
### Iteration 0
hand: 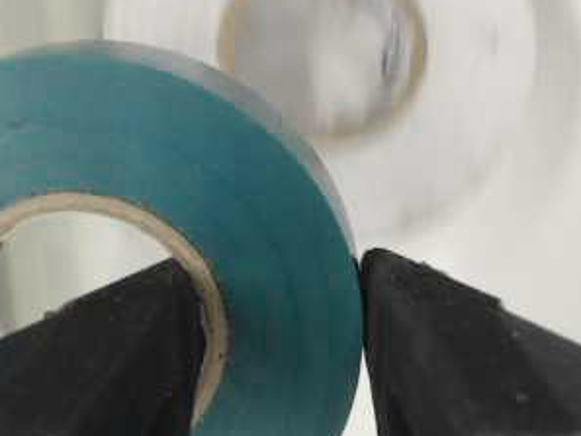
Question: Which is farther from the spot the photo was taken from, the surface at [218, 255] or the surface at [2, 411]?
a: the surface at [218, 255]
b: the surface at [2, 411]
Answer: a

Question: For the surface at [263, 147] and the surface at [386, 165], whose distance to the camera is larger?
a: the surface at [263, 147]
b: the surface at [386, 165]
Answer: b

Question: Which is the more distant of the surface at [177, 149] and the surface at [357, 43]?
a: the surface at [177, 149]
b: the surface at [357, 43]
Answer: b


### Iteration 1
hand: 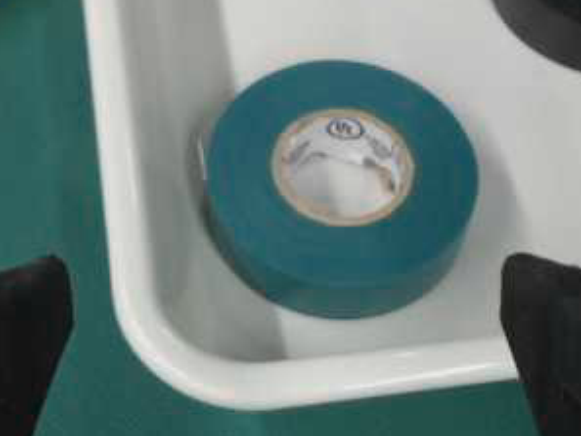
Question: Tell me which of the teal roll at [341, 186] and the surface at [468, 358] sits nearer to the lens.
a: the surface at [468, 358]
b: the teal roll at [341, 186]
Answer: a


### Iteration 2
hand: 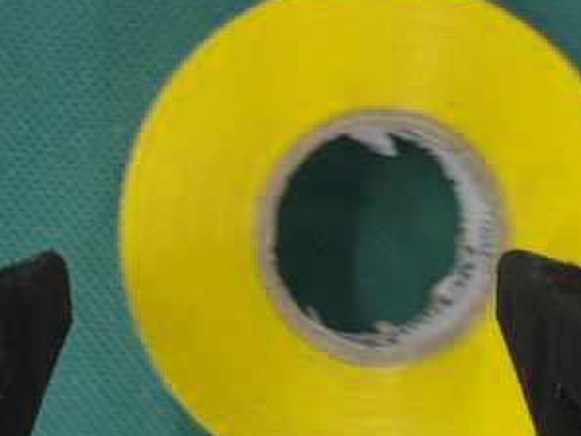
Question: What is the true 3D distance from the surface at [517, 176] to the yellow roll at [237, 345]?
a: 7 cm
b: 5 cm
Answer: b


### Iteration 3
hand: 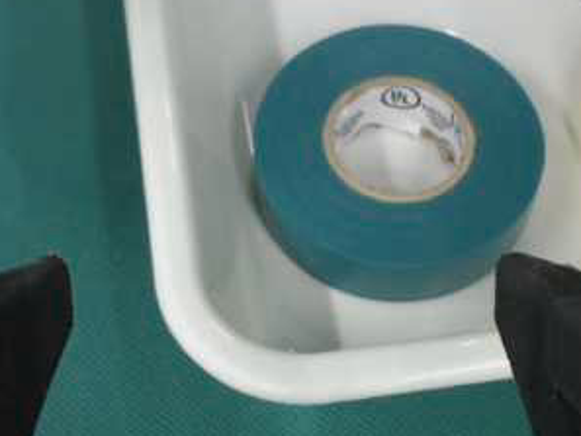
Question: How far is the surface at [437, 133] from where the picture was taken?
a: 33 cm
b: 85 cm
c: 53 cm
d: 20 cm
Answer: a

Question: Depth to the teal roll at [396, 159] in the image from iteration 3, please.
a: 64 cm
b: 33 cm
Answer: b

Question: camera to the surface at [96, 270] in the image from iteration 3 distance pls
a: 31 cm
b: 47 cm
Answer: a

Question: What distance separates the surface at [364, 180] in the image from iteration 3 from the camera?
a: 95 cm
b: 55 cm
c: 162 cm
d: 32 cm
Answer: d

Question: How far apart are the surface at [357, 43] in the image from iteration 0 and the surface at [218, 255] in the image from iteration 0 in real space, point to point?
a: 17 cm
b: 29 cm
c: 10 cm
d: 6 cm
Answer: c

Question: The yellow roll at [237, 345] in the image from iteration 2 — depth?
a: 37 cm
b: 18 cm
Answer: b

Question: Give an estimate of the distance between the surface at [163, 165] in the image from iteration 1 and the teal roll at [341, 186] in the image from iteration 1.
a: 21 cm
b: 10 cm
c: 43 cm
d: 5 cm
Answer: d

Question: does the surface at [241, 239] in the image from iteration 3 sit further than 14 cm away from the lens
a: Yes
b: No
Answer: a

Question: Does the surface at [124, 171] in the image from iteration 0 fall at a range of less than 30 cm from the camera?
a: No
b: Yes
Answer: b

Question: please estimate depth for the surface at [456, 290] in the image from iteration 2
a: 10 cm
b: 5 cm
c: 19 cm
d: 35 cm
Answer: c

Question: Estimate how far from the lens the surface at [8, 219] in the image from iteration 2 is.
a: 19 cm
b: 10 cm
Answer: a

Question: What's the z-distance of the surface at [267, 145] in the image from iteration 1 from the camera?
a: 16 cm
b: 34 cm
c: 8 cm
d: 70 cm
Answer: b

